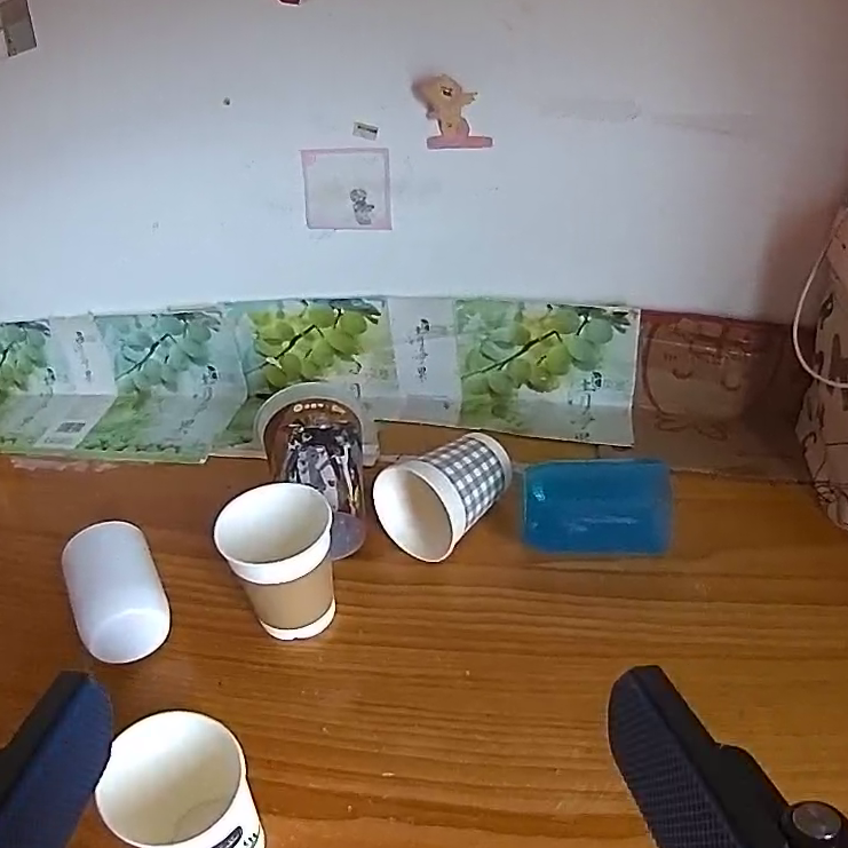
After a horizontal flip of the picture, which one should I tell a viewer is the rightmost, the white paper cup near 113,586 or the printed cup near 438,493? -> the white paper cup
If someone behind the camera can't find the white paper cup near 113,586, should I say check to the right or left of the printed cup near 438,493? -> left
